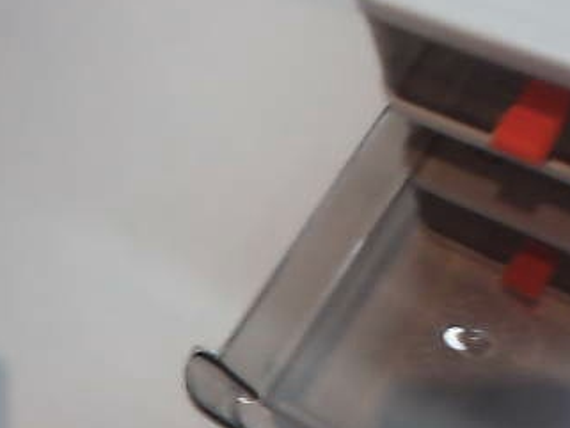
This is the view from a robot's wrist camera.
Which lies at the greater depth: the spot at pixel (480, 283) or the spot at pixel (208, 409)?
Depth comparison of the spot at pixel (480, 283) and the spot at pixel (208, 409): the farther is the spot at pixel (480, 283).
Camera-wise, the spot at pixel (496, 11) or the spot at pixel (387, 222), which is closer?
Between the spot at pixel (496, 11) and the spot at pixel (387, 222), the one more in the foreground is the spot at pixel (496, 11).
What's the depth to the spot at pixel (492, 93)?
Along the camera's viewing axis, the spot at pixel (492, 93) is 0.246 metres out.
How far away from the viewer does the spot at pixel (32, 249) sit?
In this image, the depth of the spot at pixel (32, 249) is roughly 0.424 metres.
